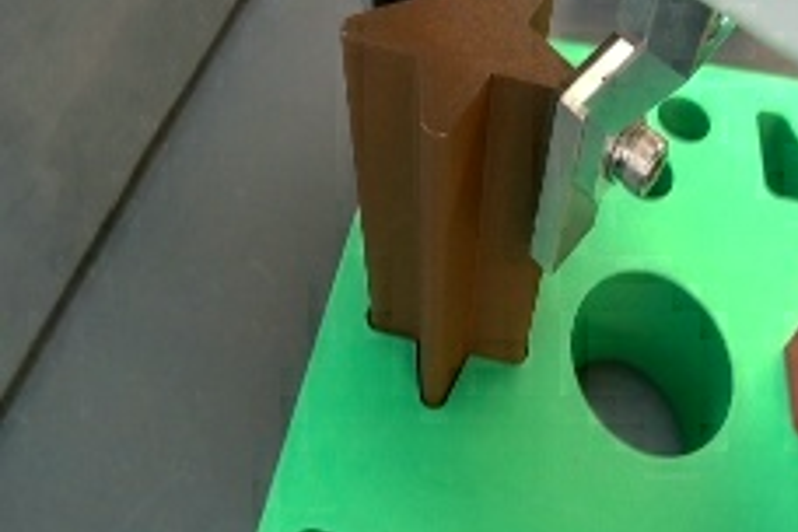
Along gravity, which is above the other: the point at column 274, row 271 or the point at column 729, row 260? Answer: the point at column 729, row 260
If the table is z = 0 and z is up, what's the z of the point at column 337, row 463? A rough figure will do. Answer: 49 mm
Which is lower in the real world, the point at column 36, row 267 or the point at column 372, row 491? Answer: the point at column 36, row 267
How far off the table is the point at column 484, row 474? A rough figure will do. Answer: 49 mm
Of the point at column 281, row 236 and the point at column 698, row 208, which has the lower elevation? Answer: the point at column 281, row 236
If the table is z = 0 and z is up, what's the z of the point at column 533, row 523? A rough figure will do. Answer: 49 mm
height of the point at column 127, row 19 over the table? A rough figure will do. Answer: 36 mm
